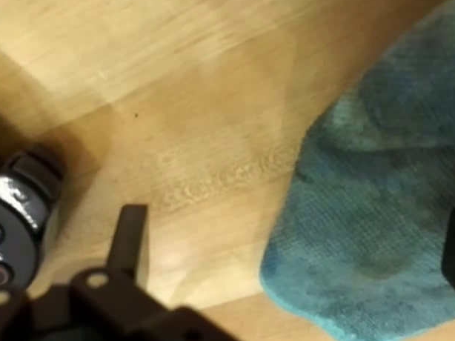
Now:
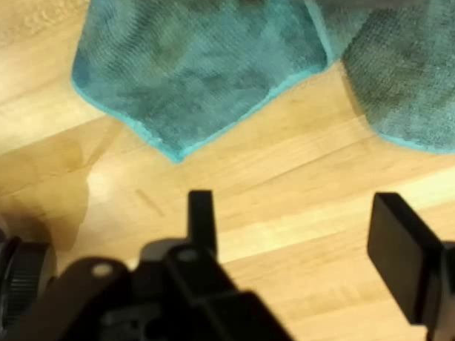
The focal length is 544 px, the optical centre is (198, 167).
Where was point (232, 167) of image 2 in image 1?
out of view
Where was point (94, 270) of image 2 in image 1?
on the gripper
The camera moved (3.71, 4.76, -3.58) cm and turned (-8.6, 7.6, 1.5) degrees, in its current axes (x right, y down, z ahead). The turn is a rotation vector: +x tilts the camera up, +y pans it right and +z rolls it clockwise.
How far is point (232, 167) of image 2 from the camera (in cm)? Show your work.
In image 1: out of view, so can't triangulate
Estimated depth ≈ 30.0 cm
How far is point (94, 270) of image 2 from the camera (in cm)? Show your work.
In image 1: it moves with the camera, so can't triangulate
Estimated depth ≈ 11.3 cm
